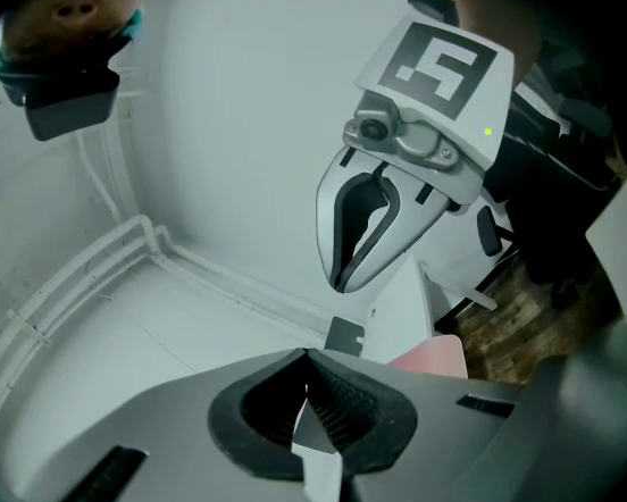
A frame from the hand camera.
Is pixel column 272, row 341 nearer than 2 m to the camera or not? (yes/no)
Yes
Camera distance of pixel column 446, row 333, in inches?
48.8 in
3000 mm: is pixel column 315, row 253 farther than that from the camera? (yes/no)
No
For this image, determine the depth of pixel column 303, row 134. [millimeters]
907 mm
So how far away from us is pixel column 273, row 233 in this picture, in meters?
1.289 m
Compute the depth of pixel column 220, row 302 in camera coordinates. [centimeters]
125.2 cm
